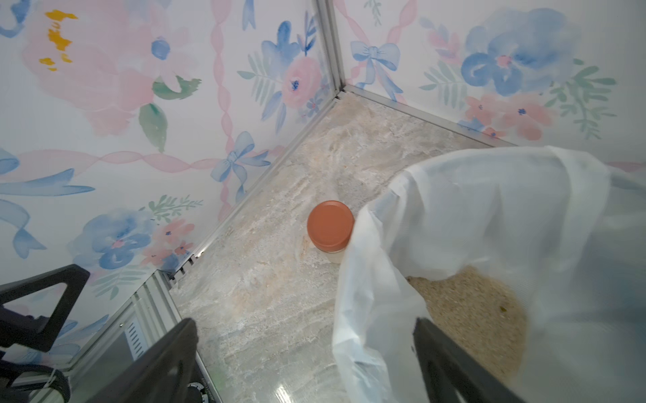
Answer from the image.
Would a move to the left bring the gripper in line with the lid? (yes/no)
No.
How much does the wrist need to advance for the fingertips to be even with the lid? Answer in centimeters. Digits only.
26.9
